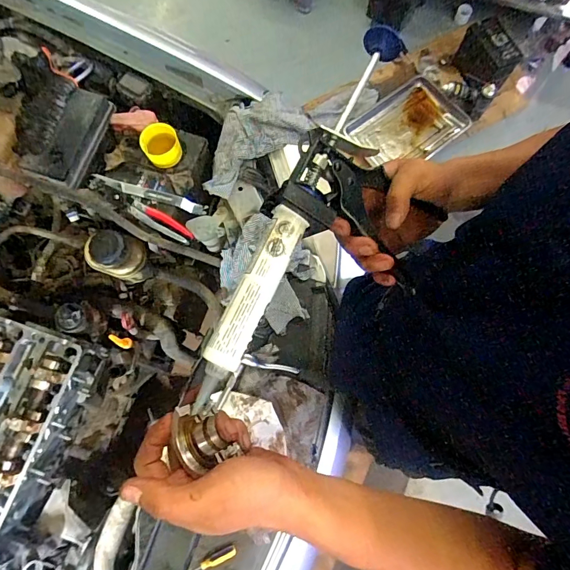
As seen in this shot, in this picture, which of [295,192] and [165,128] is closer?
[295,192]

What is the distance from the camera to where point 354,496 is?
13.44 inches

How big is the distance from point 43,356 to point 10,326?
3.95 inches

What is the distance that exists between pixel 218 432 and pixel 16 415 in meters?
0.593

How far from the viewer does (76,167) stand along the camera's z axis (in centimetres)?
77.5

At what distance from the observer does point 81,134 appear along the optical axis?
779 millimetres

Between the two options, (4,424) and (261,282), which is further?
(4,424)

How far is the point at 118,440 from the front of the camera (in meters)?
1.105

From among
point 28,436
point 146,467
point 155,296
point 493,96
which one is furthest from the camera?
point 493,96

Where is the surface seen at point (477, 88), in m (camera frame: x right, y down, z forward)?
(0.775, -0.794, 1.632)

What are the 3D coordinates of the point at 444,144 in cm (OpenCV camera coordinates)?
(66.8, -58.9, 169.2)

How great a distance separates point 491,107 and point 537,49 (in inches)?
11.60

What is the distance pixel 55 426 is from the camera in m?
0.825

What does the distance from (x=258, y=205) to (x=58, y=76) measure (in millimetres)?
460

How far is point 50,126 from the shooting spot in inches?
30.06

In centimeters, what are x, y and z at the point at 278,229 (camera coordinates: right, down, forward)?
(-0.5, -4.7, 34.2)

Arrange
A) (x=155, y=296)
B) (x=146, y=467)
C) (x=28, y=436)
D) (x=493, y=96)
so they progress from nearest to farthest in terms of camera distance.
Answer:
(x=146, y=467)
(x=28, y=436)
(x=155, y=296)
(x=493, y=96)

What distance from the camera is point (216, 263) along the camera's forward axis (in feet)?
2.711

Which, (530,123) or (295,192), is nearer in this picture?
(295,192)

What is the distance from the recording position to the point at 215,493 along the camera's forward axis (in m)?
0.277

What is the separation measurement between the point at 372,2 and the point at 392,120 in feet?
1.562

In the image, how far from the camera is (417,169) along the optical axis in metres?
0.395

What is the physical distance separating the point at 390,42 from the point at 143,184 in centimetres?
56.2
